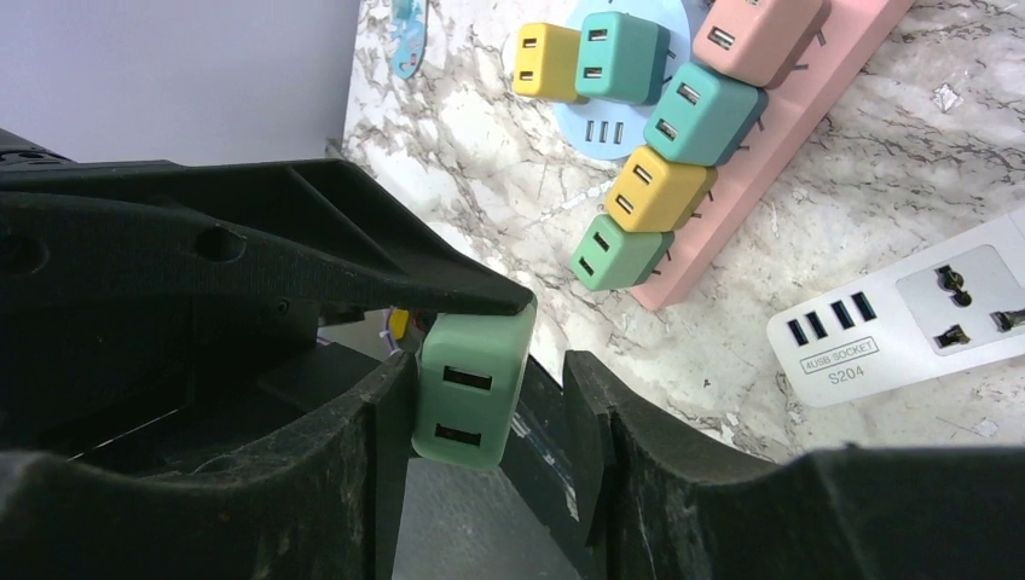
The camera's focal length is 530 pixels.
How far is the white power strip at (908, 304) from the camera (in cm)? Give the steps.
True size ≈ 4.8 cm
Endpoints: (892, 264), (939, 376)
Size in the image = √((939 - 892)² + (376 - 264)²) = 121 px
Distance = focal length · true size / size in the image = 530 · 4.8 / 121 = 21.0 cm
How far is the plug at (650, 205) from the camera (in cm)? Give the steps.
True size ≈ 3.8 cm
Endpoints: (636, 231), (675, 163)
Size in the image = √((675 - 636)² + (231 - 163)²) = 78 px
Distance = focal length · true size / size in the image = 530 · 3.8 / 78 = 25.8 cm
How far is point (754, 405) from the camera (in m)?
0.301
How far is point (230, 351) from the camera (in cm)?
16.0
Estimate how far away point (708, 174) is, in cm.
26.4
